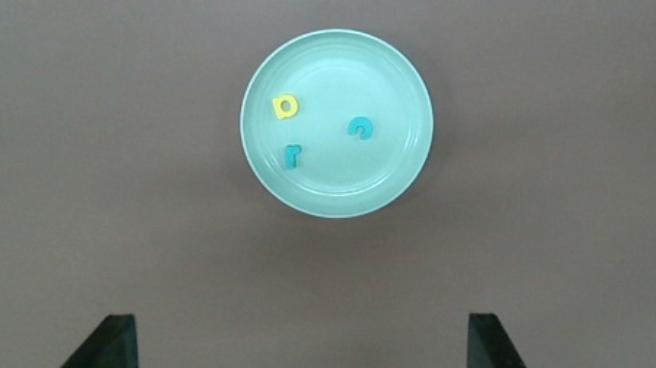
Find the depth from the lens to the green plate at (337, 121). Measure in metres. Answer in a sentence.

The green plate at (337, 121) lies at roughly 0.595 metres from the camera.

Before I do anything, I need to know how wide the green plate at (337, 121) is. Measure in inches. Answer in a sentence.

Edge to edge, the green plate at (337, 121) spans 7.8 inches.

